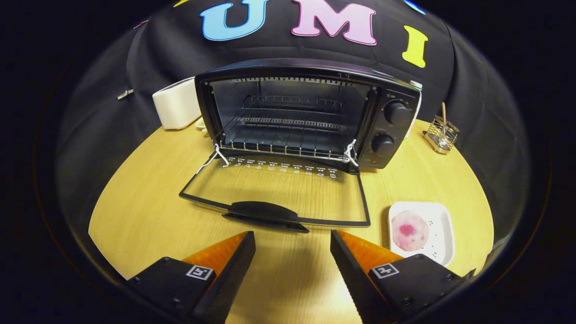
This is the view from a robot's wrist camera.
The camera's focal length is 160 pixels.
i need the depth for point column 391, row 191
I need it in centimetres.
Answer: Point column 391, row 191 appears at a camera distance of 24.9 cm.
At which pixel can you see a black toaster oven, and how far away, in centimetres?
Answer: column 390, row 126, 20.2 cm
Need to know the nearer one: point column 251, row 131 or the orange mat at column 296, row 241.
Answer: I can't tell, because I don't see any orange mat.
